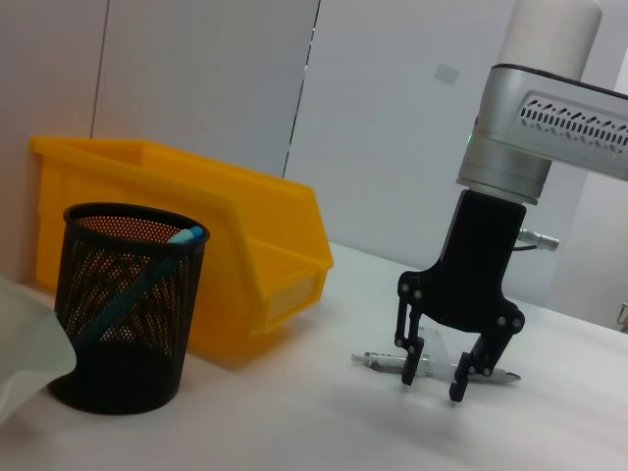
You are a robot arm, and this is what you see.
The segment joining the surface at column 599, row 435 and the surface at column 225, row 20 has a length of 52.9 centimetres.
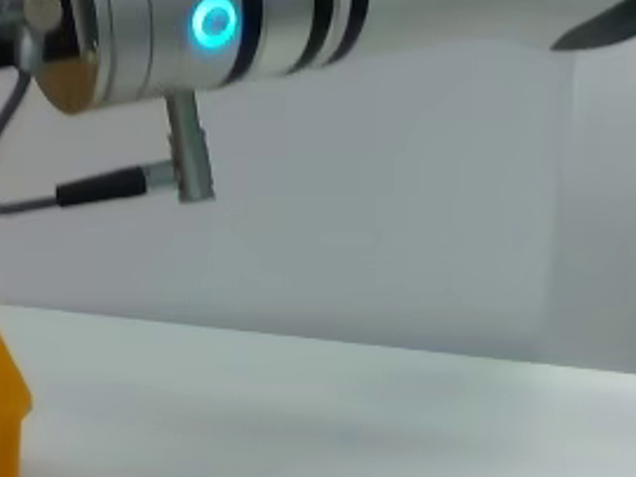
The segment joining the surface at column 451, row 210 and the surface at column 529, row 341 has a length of 8.8 centimetres.
